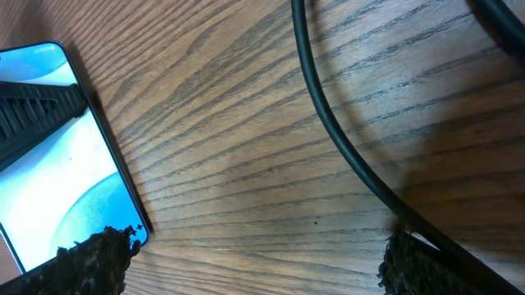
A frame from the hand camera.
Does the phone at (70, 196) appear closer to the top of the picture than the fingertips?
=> yes
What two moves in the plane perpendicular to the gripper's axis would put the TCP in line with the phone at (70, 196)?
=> left by 14.0 cm / down by 4.3 cm
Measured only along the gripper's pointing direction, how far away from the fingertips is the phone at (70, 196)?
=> roughly 8.8 cm
